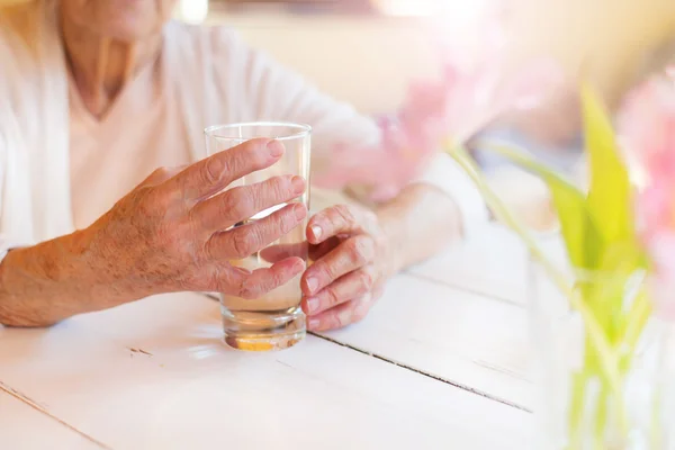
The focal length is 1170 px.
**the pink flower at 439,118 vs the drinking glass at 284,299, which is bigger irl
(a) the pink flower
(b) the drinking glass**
b

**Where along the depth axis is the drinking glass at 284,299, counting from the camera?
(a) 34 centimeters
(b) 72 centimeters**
b

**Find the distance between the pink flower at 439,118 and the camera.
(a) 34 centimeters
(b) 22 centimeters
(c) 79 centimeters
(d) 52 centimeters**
d

